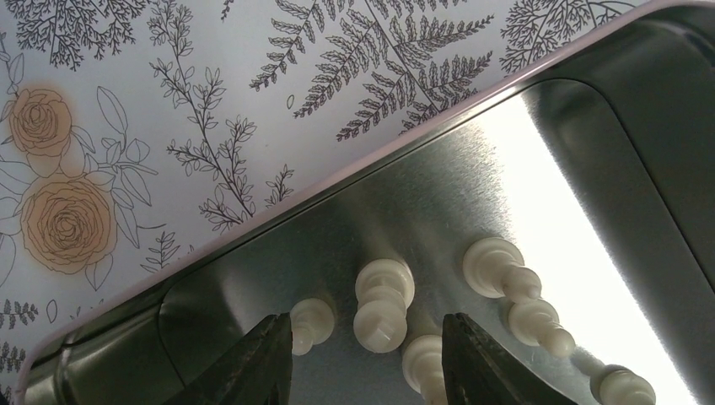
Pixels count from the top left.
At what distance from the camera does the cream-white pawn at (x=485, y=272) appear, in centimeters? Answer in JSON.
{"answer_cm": 12}

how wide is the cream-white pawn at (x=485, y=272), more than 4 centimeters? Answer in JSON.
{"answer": false}

